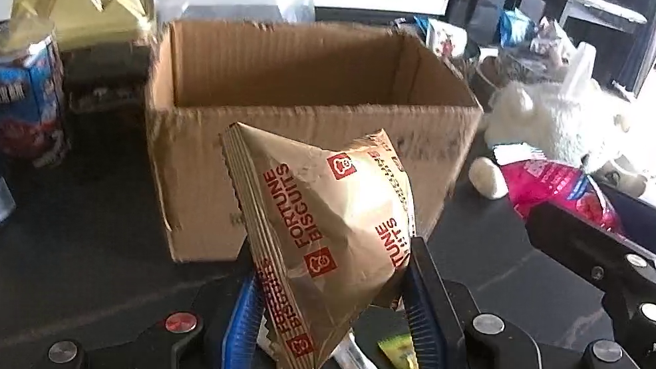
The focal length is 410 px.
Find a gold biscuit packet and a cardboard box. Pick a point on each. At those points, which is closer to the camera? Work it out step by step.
Gold biscuit packet: at (329, 218), depth ≈ 9.9 cm
Cardboard box: at (325, 86), depth ≈ 40.6 cm
Depths: 9.9 < 40.6
Closer to the camera: gold biscuit packet
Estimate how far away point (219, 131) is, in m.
0.240
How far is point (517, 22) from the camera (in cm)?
62.5
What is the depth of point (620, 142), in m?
0.500
